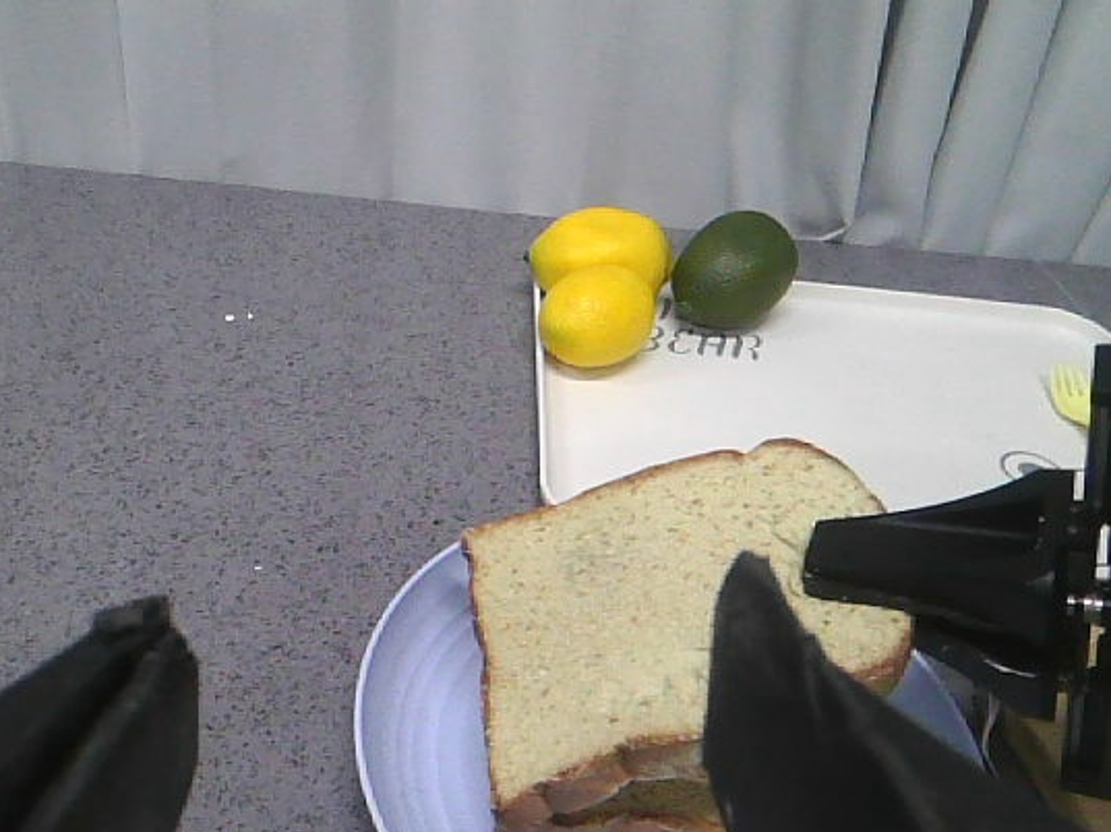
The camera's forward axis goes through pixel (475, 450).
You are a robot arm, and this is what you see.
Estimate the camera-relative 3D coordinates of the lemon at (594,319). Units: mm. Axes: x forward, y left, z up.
(559, -66, 72)
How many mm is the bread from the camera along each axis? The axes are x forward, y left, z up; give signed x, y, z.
(352, -40, -48)
